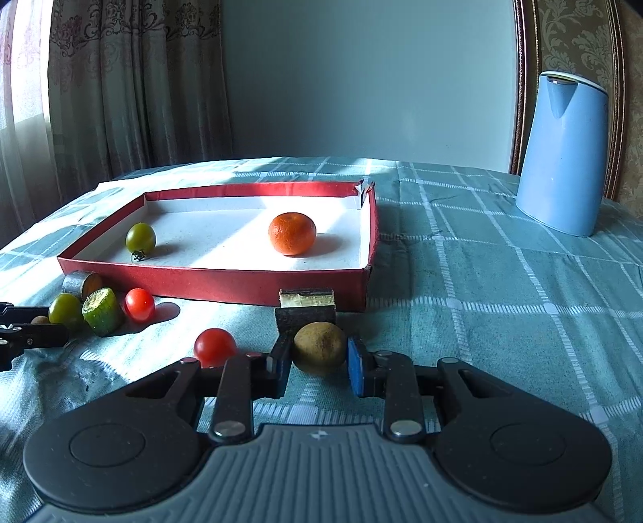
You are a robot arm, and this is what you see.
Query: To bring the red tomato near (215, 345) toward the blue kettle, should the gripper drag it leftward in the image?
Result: no
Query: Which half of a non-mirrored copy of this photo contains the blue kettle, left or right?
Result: right
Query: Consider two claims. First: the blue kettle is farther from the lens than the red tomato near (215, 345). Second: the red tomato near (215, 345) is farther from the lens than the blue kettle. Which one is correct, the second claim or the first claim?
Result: the first claim
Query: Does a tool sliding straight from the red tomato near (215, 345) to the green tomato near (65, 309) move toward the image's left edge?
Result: yes
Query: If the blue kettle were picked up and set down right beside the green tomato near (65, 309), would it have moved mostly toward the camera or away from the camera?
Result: toward the camera
